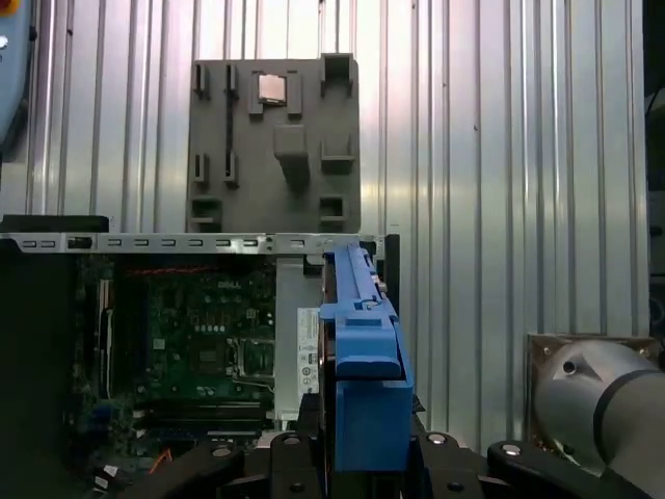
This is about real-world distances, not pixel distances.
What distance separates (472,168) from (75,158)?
497 millimetres

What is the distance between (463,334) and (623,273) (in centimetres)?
21.9

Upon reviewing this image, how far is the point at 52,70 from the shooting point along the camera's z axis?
51.7 cm

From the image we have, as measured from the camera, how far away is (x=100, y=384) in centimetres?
41.0

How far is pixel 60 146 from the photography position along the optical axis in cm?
51.0

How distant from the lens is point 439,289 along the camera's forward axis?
0.51m

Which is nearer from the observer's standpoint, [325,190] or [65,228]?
[65,228]

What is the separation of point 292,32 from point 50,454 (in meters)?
0.56

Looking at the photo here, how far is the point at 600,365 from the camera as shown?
1.459 feet

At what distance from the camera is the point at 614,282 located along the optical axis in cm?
51.4

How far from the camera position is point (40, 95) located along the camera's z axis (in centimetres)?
51.2

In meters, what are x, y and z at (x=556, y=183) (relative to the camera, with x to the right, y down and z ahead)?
(0.288, -0.090, 0.520)

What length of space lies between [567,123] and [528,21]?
143mm

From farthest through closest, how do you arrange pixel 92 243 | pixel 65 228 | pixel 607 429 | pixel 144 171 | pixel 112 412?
1. pixel 144 171
2. pixel 112 412
3. pixel 607 429
4. pixel 65 228
5. pixel 92 243

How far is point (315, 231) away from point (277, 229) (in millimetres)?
46

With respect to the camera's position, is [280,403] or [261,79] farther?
[261,79]

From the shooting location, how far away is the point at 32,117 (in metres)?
0.51

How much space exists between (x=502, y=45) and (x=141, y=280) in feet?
1.76

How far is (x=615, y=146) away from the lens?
0.52 m

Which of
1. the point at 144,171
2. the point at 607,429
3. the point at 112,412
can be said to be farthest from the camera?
the point at 144,171

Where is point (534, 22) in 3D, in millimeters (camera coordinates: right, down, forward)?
(267, -302, 531)

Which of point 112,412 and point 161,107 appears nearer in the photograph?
point 112,412

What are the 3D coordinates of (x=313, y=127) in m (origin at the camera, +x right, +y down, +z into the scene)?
(-0.021, -0.156, 0.508)
